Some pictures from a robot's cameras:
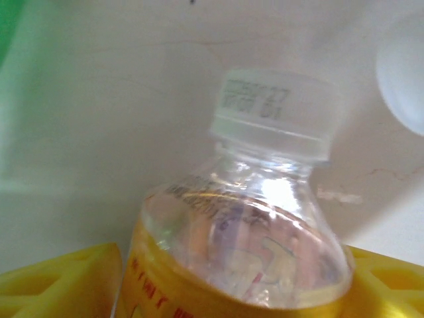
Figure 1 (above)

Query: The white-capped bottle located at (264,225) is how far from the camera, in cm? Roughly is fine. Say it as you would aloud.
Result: Seven centimetres
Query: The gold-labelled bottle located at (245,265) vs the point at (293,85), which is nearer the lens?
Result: The gold-labelled bottle located at (245,265)
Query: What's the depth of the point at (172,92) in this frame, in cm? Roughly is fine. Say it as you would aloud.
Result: Nine centimetres
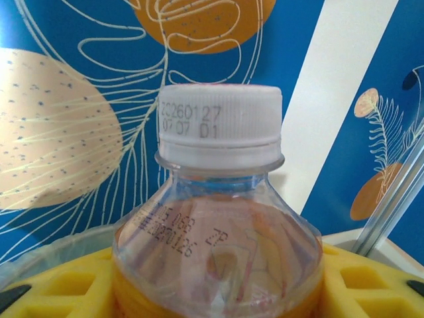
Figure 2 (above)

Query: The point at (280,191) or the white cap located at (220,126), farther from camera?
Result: The point at (280,191)
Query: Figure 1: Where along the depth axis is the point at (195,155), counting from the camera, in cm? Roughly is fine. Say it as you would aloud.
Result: Ten centimetres
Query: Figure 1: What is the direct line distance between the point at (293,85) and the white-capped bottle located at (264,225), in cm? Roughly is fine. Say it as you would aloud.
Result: Five centimetres
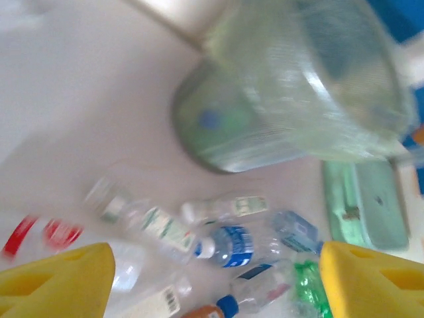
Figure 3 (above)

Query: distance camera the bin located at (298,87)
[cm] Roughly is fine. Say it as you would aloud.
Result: Twenty-five centimetres
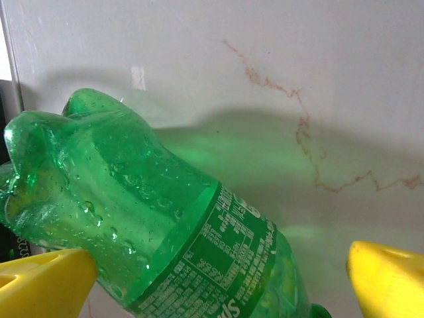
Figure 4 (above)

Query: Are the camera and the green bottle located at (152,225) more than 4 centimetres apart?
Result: Yep
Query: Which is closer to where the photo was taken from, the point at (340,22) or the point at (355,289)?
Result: The point at (355,289)
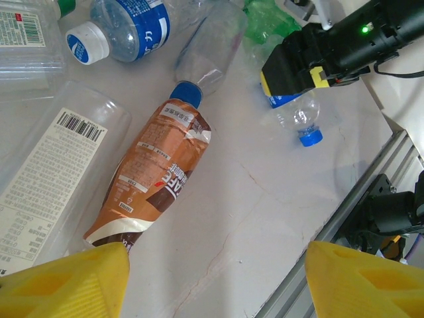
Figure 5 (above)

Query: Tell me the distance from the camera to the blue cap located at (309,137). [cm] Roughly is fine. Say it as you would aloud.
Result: Thirty-eight centimetres
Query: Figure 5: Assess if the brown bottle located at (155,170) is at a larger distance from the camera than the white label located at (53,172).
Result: Yep
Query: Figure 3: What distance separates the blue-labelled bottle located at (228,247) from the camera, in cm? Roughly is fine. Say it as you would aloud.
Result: Forty centimetres
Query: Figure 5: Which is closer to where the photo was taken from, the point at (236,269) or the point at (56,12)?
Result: The point at (56,12)
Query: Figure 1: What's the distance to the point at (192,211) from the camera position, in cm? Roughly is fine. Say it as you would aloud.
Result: Seven centimetres
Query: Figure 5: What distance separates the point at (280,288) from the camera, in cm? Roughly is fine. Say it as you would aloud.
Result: Thirty centimetres
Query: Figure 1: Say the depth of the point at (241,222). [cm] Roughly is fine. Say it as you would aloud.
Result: Seven centimetres
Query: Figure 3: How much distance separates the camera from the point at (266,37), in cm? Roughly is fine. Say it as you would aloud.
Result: Twenty-five centimetres
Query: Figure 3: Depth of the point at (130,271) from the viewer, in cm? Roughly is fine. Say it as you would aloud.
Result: Thirty-one centimetres
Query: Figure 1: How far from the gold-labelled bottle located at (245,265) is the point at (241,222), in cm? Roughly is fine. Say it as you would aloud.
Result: One centimetre
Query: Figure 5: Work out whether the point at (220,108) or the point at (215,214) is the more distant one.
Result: The point at (220,108)
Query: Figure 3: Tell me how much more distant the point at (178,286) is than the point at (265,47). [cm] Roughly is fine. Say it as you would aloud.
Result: Nine centimetres
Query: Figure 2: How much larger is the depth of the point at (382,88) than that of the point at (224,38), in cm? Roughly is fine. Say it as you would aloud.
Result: Fourteen centimetres
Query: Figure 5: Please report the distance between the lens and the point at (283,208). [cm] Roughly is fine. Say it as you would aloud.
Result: Thirty-four centimetres
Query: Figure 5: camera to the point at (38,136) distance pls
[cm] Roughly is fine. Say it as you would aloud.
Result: Seventeen centimetres
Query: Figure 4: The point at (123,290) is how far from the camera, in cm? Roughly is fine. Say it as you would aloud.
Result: Eight centimetres
